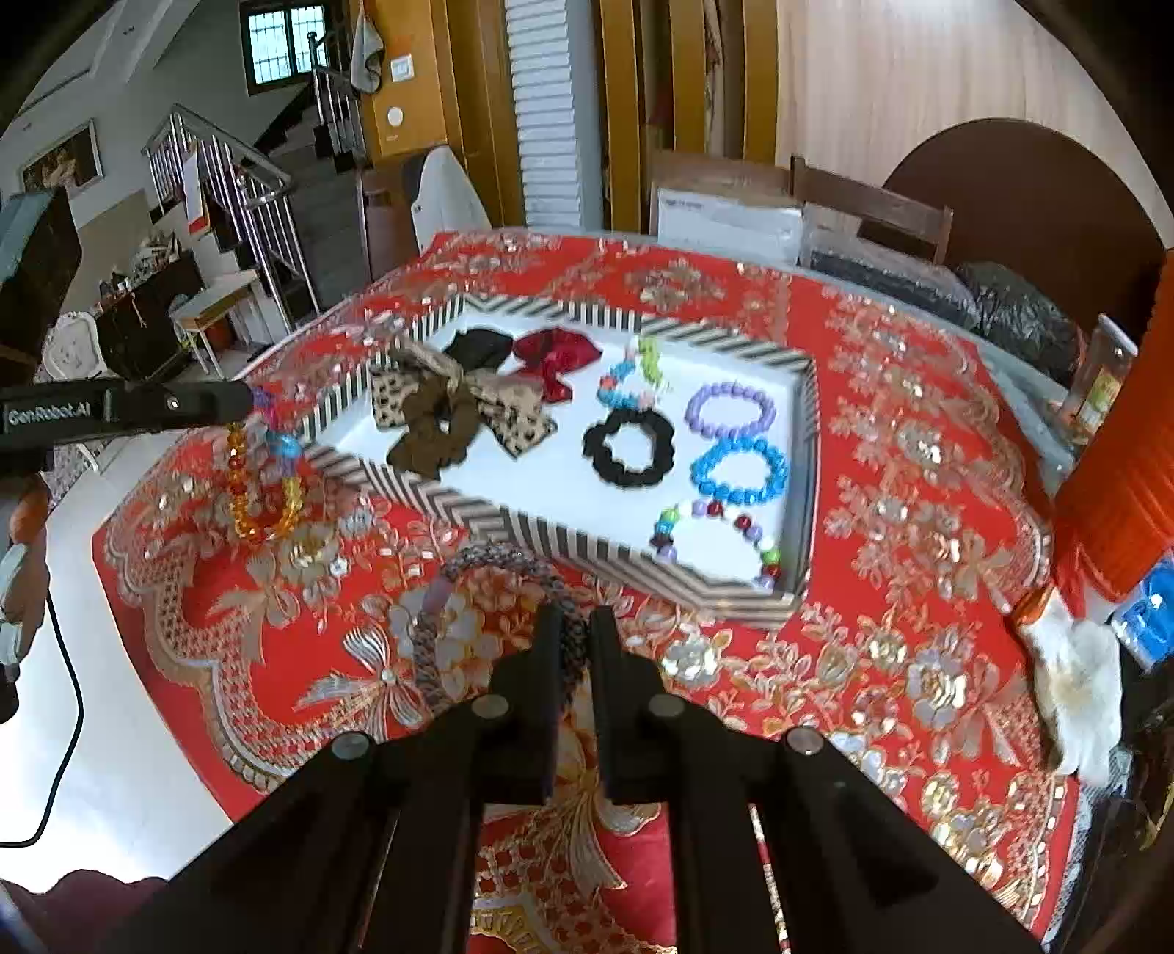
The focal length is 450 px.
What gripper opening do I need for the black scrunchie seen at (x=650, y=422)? 2.3 in
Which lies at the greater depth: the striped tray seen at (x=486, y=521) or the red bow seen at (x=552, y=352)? the red bow
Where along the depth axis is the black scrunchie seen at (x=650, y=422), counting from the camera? 11.4 in
